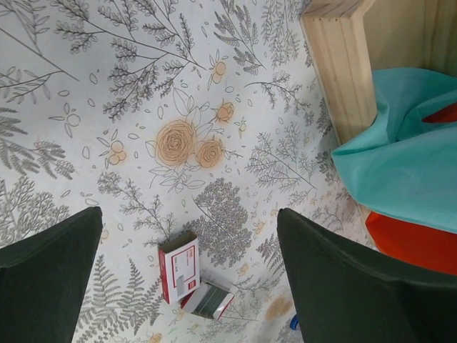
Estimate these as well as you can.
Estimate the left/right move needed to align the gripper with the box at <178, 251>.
Left: 12 mm.
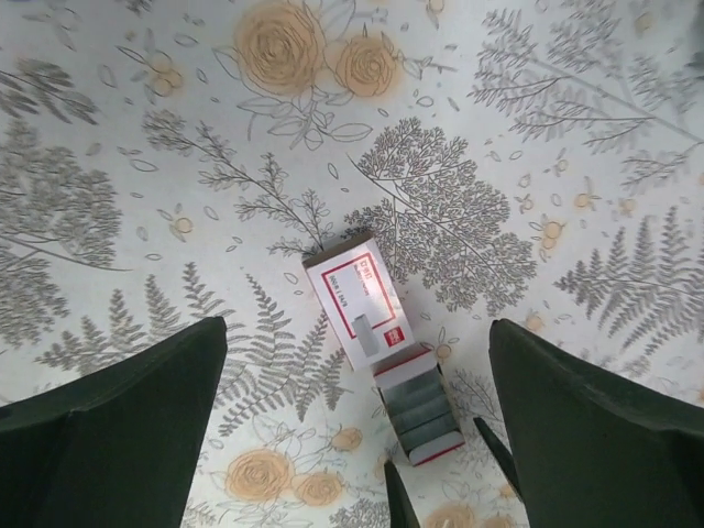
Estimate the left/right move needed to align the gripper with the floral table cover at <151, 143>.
Left: 94 mm.
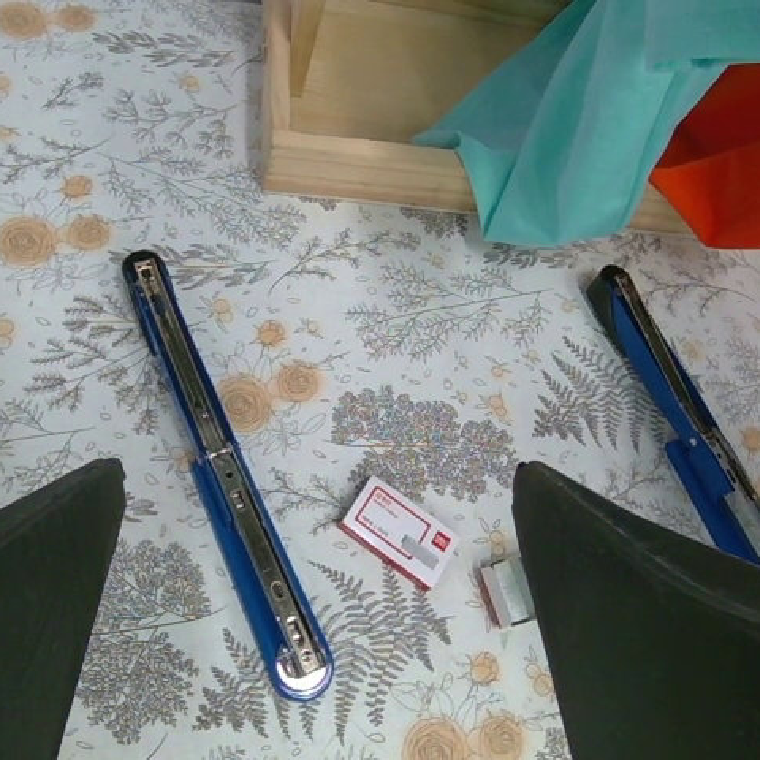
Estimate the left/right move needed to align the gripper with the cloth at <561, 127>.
Right: 154 mm.
